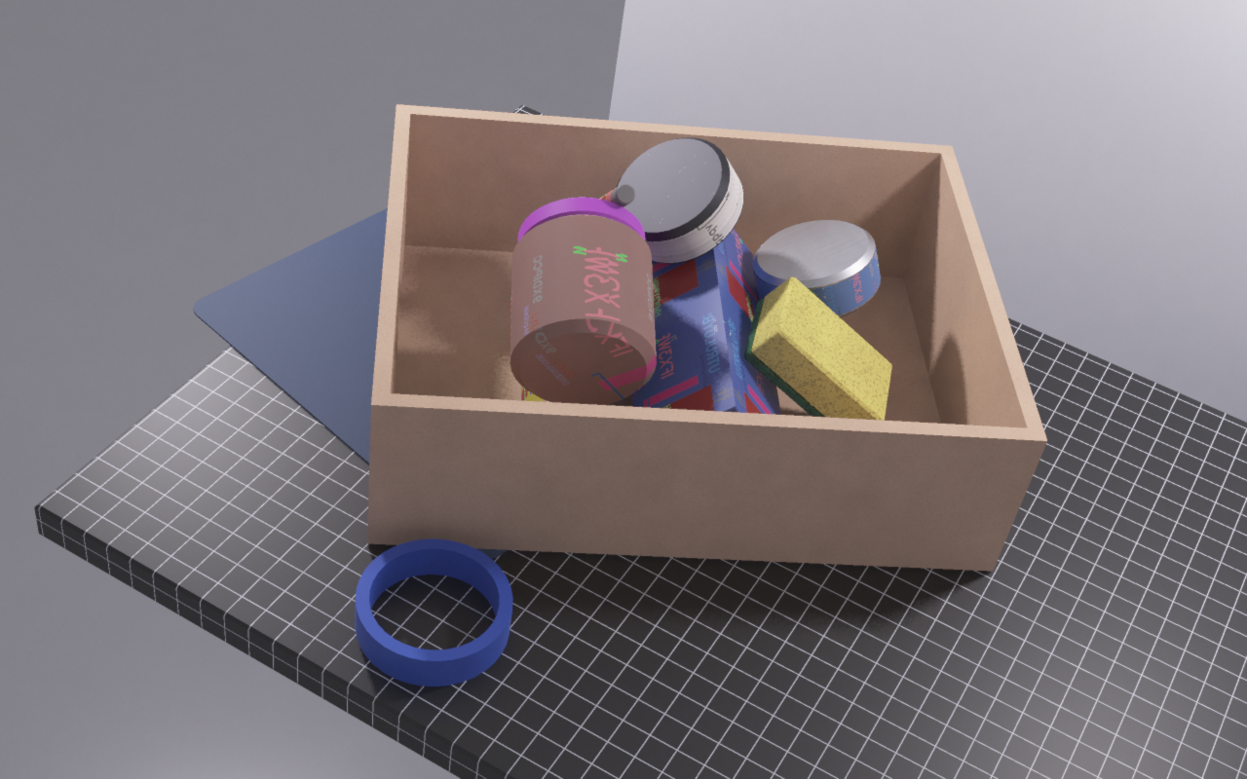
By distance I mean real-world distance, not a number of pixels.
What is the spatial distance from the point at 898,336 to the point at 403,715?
49.0cm

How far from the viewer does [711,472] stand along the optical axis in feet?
3.317

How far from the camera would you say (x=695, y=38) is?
152.1 centimetres

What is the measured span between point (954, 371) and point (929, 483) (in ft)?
0.501

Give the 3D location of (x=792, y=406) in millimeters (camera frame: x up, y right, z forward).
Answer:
(-12, 118, 1173)

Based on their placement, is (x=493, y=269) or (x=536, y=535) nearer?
(x=536, y=535)

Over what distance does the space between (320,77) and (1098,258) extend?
1639 millimetres

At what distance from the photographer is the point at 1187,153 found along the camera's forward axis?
1345mm

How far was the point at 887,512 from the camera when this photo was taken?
1044 millimetres

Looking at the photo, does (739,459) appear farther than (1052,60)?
No

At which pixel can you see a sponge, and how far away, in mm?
[816, 356], 1074 mm

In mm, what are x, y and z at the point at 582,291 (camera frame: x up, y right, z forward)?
(59, -25, 1010)

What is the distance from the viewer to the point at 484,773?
3.094ft

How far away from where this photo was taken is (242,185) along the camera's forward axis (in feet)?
8.274

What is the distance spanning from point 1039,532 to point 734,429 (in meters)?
0.261

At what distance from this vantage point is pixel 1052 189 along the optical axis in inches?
56.09

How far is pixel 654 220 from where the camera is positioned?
3.656 feet

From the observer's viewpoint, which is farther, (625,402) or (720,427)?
(625,402)
